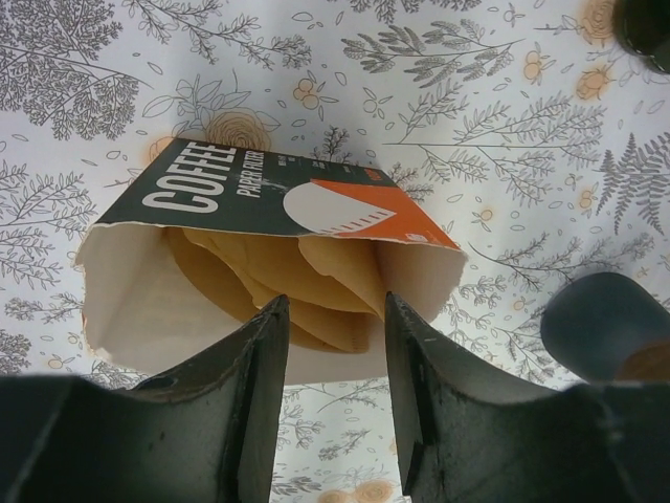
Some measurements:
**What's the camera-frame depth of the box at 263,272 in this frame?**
It's 18.2cm away.

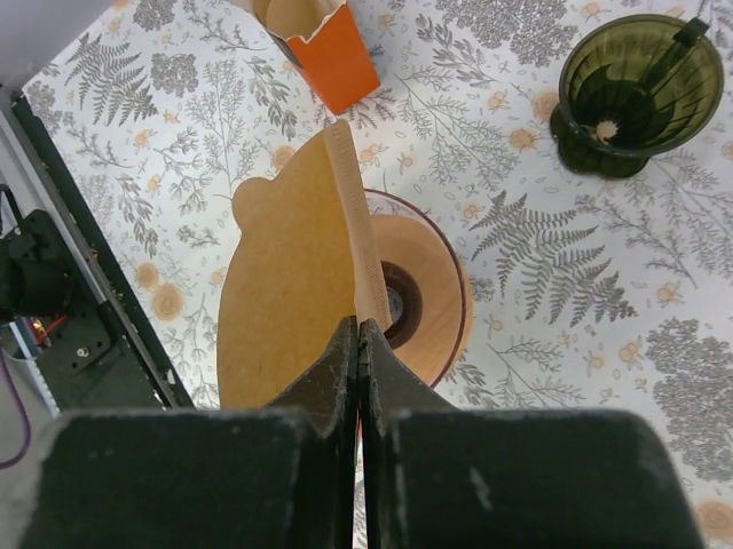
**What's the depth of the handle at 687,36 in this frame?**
It's 31.9cm away.

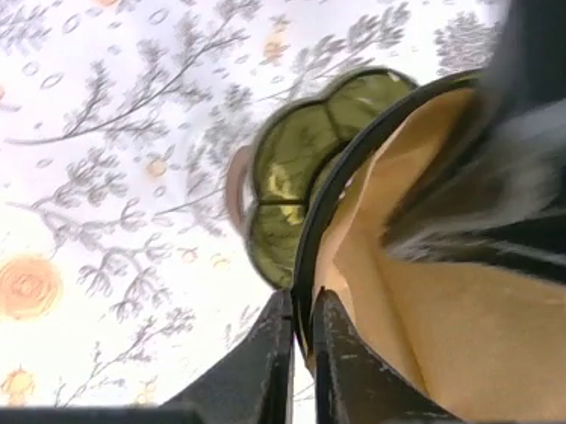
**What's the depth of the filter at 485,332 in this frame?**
It's 17.8cm away.

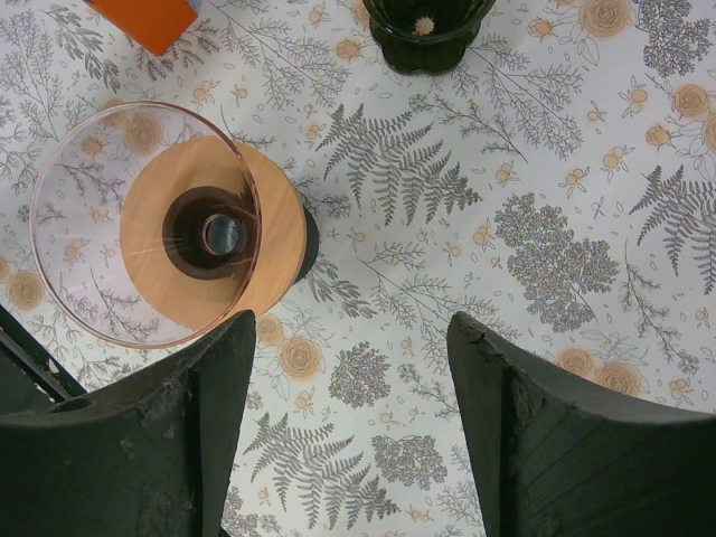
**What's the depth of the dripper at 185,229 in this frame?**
It's 28.0cm away.

